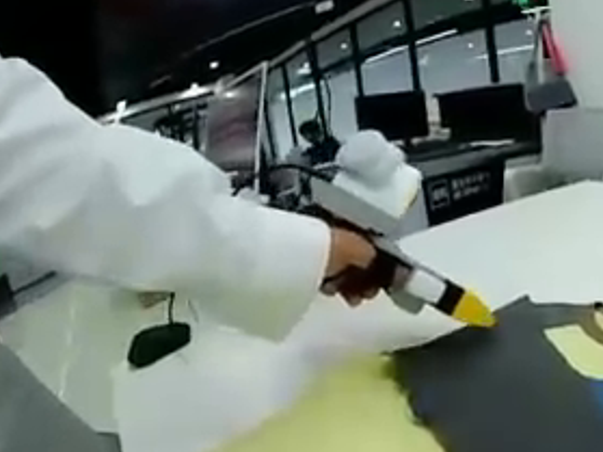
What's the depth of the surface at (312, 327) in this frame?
Approximately 53 centimetres.
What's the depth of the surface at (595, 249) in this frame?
Approximately 55 centimetres.
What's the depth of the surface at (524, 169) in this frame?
Approximately 219 centimetres.
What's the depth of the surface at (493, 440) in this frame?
Approximately 25 centimetres.
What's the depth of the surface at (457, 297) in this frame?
Approximately 36 centimetres.
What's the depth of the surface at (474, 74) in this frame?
Approximately 372 centimetres.
